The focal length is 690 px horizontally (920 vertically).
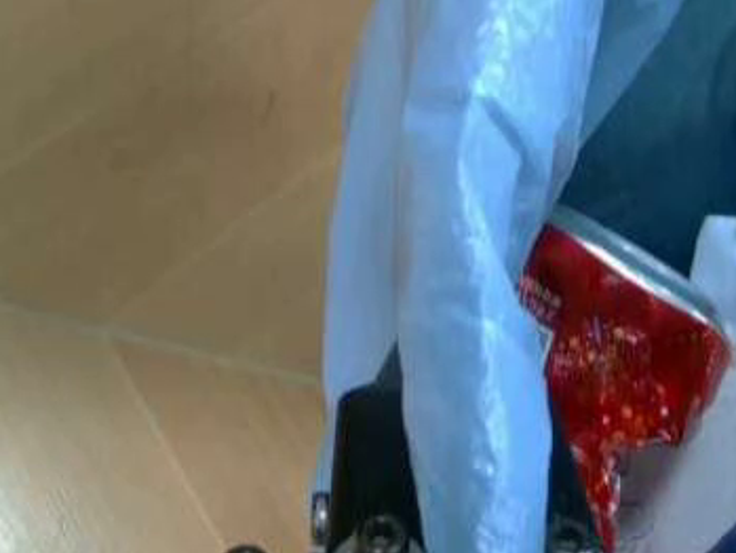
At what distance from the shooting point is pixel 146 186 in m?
0.640

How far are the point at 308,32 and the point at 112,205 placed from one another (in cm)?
25.1

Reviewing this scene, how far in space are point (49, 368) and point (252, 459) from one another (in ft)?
0.575

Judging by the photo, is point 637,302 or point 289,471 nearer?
point 637,302

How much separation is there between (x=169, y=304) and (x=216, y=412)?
0.275 feet

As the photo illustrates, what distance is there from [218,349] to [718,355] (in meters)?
0.472

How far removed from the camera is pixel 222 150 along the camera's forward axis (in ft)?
2.212

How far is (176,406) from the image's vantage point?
0.586 m

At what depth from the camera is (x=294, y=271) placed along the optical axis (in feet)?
2.157

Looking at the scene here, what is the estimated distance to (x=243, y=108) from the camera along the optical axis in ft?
2.282

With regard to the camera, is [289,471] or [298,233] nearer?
[289,471]

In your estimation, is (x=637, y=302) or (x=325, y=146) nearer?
(x=637, y=302)

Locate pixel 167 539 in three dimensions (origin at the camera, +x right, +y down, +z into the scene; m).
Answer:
(-0.163, 0.161, 0.550)

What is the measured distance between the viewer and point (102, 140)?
0.642 m

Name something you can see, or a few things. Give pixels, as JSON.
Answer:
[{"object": "thin blue bag", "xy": [477, 283]}]

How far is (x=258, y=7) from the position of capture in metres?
0.737

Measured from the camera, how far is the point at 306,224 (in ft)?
2.217

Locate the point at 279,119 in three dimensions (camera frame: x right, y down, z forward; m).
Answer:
(-0.087, -0.116, 0.704)
